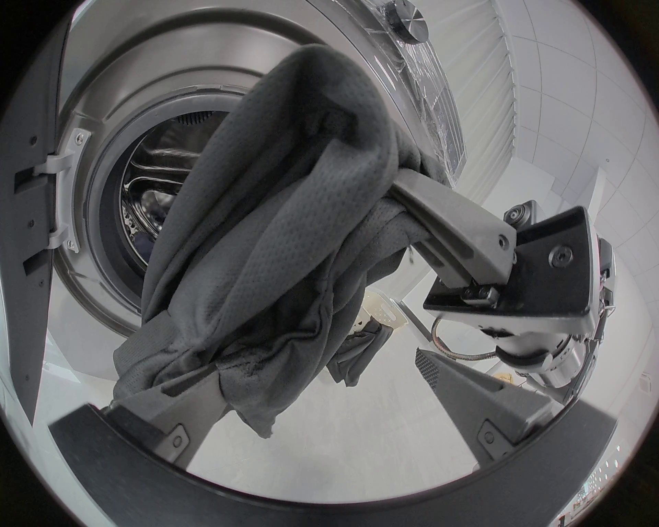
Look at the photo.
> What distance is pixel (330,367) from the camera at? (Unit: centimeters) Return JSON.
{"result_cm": 63}
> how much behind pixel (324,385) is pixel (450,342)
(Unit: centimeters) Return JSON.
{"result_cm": 130}
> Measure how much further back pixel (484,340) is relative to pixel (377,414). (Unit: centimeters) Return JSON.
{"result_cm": 98}
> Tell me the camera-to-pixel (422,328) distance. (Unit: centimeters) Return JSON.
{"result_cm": 207}
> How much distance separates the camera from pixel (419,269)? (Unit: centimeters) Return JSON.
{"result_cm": 197}
